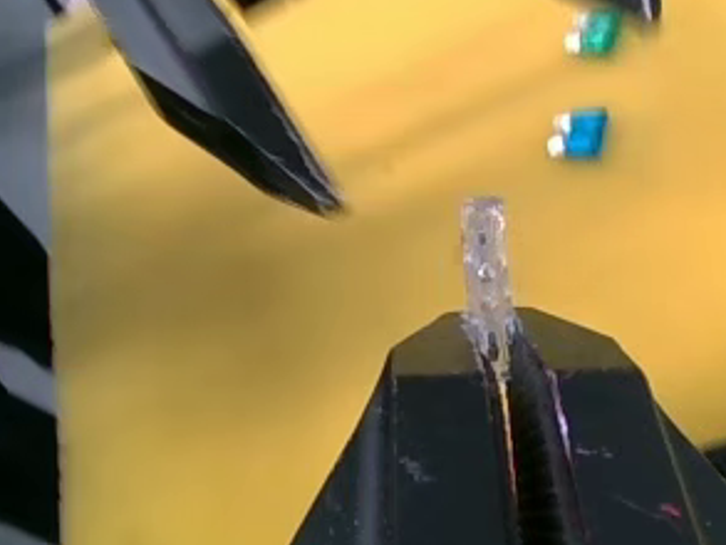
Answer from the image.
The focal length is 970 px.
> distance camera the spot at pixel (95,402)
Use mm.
The camera is 364 mm from the spot at pixel (95,402).
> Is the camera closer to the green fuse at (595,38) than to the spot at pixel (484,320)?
No.
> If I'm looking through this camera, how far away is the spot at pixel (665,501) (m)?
About 0.066 m from the camera.
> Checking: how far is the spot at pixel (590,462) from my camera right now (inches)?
Around 2.7 in.
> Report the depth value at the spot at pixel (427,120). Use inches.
Its depth is about 14.3 in.
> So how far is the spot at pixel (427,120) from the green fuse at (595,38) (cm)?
6.8 cm
